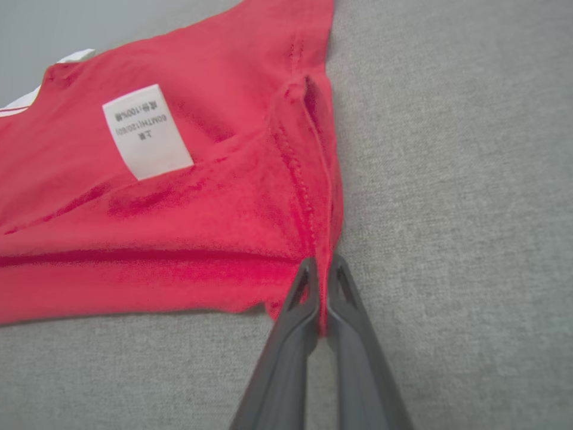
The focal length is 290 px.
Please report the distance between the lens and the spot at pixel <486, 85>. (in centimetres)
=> Approximately 11.7 cm
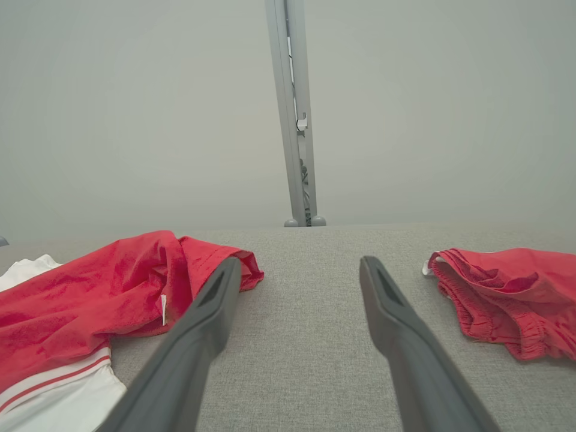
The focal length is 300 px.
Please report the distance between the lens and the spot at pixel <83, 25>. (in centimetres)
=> Approximately 66.7 cm
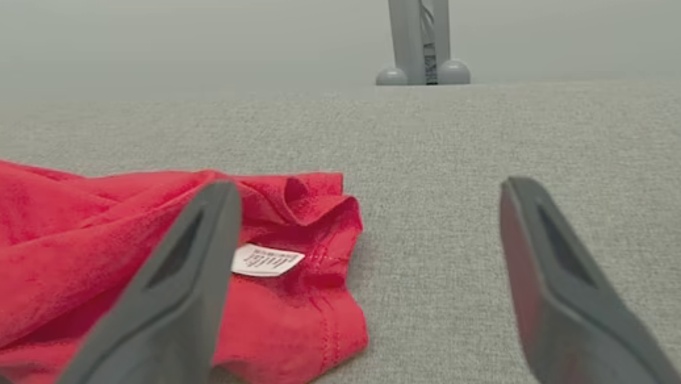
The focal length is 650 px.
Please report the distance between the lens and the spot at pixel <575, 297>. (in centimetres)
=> Approximately 8.2 cm
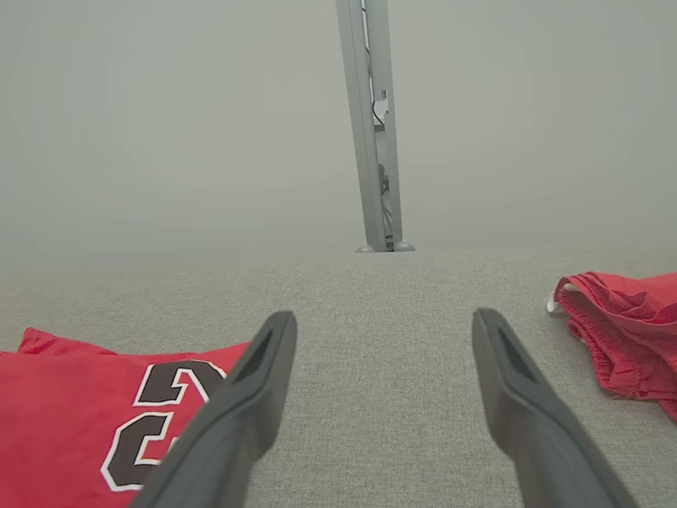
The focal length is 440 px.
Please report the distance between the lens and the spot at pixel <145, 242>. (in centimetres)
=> Approximately 89.1 cm
